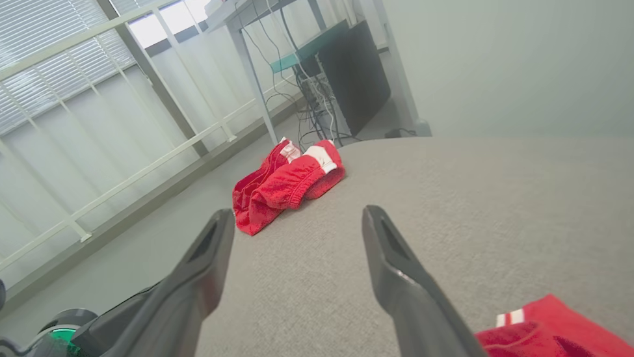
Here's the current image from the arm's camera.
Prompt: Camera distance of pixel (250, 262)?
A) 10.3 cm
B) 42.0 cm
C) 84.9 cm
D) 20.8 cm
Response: B

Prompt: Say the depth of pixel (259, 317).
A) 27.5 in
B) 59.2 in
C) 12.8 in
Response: C

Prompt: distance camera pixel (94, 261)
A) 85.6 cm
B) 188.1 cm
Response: B

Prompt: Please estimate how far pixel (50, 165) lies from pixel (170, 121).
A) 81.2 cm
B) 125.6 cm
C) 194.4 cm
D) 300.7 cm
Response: A

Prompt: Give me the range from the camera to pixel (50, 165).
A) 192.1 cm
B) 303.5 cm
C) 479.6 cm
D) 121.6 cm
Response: A

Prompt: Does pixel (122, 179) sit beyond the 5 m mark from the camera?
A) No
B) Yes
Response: A

